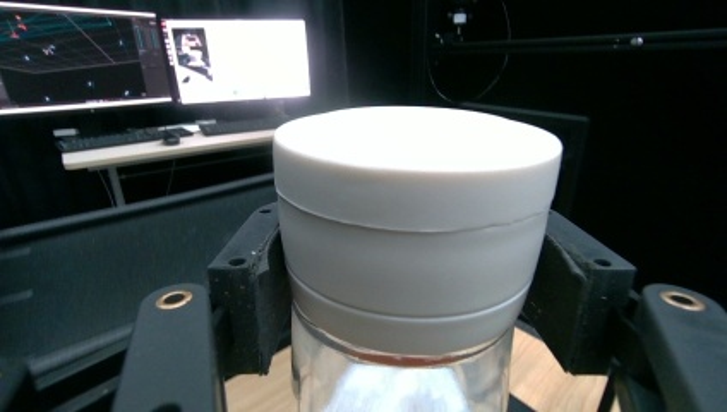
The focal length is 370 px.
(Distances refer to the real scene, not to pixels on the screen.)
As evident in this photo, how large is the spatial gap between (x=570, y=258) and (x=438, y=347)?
0.03m

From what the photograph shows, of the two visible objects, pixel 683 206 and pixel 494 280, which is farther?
pixel 683 206

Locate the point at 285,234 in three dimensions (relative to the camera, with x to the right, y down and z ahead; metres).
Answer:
(-0.016, 0.006, 0.075)

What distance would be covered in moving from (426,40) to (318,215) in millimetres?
1341

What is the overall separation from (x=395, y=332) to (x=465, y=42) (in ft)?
4.53

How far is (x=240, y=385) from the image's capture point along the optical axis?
0.43 m

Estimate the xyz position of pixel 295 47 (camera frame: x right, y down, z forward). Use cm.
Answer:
(-31.6, -73.8, 172.2)

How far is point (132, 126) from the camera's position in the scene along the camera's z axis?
5.024 ft

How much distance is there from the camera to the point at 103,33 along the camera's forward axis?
134.1 centimetres

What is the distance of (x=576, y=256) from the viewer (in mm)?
74

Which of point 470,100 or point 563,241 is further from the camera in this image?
point 470,100

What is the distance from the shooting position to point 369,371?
0.235 ft

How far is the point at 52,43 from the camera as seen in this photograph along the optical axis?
1.27 meters

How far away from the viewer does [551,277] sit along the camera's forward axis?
8.1cm

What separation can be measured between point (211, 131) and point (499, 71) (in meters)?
1.06

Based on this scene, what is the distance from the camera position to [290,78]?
1751 millimetres

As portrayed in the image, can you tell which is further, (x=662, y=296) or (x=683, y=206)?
(x=683, y=206)

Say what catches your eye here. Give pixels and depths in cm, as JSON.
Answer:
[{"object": "jar", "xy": [415, 258], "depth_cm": 6.1}]
